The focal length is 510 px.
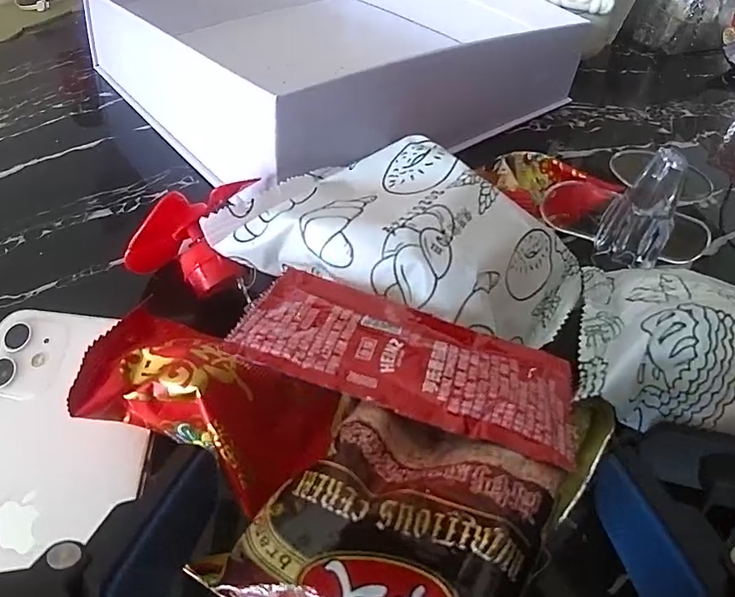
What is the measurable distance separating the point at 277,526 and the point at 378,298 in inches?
2.30

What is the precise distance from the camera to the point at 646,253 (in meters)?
0.178

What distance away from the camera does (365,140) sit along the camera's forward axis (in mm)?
188

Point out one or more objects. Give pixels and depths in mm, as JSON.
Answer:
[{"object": "white smartphone", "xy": [7, 476], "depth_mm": 113}, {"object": "open pale lavender cardboard box", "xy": [341, 43], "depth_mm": 307}, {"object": "flat red printed sachet", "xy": [408, 360], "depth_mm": 105}]

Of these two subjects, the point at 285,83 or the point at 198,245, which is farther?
the point at 285,83

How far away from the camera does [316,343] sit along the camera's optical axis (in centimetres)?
10.4

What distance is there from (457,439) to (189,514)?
0.056 metres

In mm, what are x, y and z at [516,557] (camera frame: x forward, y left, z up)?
(77, -25, -45)

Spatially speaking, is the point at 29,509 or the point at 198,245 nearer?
the point at 29,509

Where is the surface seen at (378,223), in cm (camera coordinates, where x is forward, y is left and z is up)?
(13.0, -0.3, 1.9)

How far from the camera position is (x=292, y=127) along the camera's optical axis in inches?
6.22

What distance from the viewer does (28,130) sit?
0.234m

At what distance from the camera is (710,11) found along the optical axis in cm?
37.1

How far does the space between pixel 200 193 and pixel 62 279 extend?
68mm

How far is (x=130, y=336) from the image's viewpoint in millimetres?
121

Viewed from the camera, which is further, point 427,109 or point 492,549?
point 427,109

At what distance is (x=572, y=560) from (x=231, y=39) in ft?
1.121

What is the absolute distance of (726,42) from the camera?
40.2 cm
